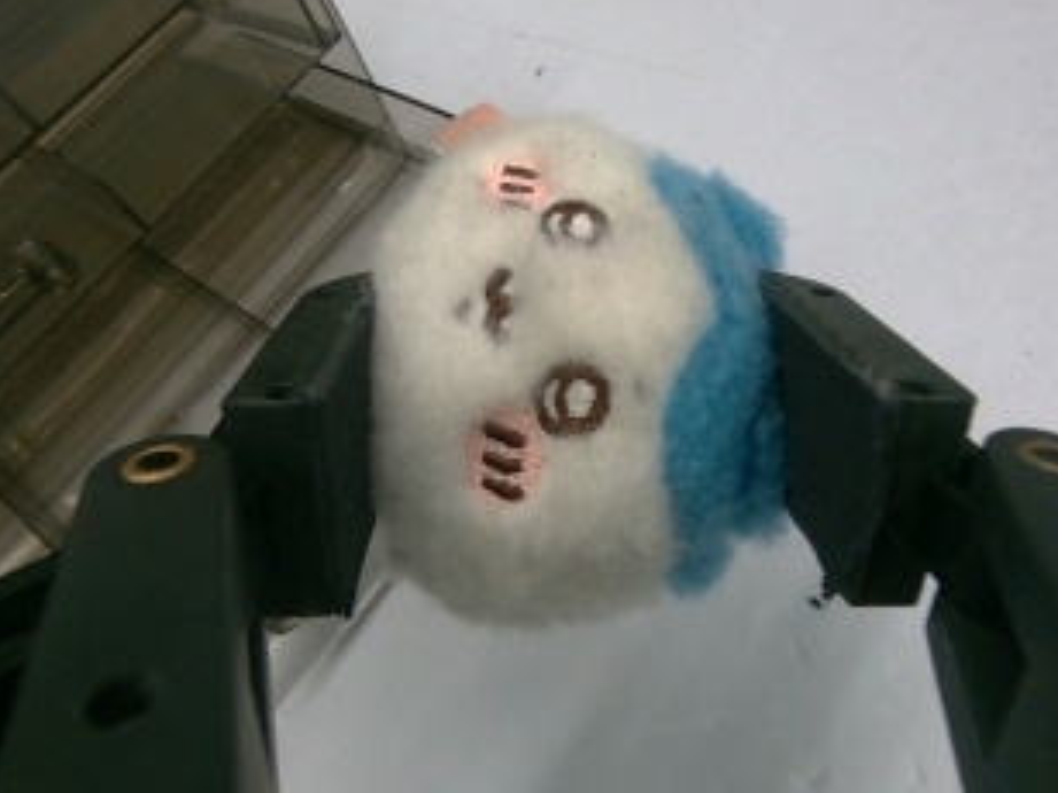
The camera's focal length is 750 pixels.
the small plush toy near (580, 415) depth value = 7.8cm
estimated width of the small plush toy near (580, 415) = 4.5cm
